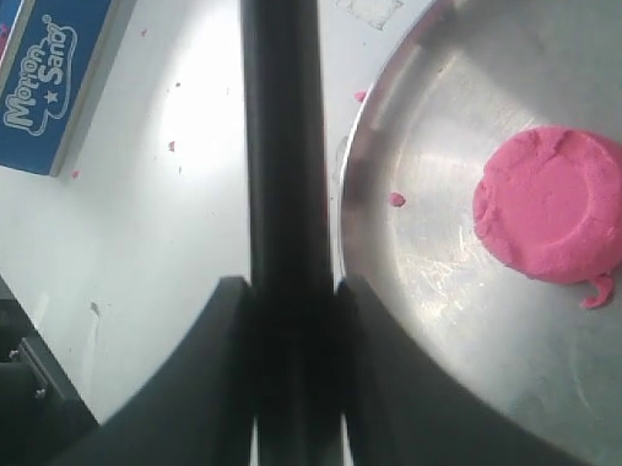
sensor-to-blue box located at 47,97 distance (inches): 26.1
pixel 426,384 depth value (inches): 3.1
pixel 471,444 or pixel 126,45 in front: pixel 471,444
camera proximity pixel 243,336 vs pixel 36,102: pixel 243,336
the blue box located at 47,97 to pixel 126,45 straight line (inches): 4.5
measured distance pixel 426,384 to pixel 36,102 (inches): 26.8
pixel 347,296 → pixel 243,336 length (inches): 0.8
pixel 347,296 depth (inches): 4.2
